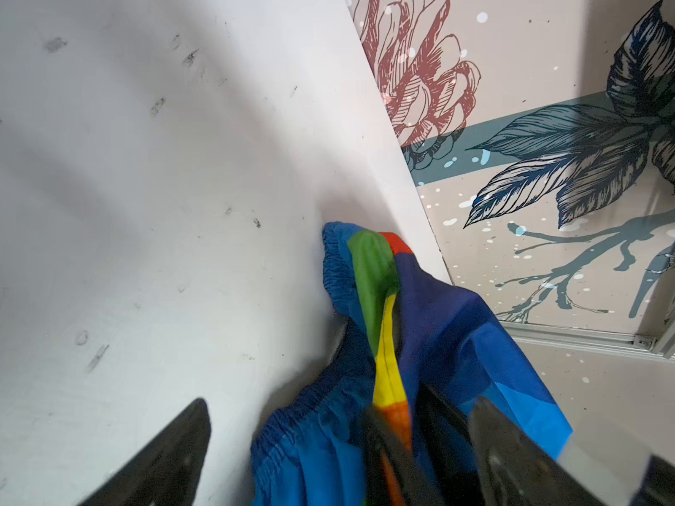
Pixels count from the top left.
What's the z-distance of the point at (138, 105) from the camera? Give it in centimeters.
14.0
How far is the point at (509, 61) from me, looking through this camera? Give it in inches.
13.5
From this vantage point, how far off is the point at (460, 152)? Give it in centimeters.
46.0
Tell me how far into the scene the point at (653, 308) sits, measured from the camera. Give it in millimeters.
612
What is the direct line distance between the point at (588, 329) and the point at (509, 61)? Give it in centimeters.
72.4
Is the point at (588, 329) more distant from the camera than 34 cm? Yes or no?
Yes
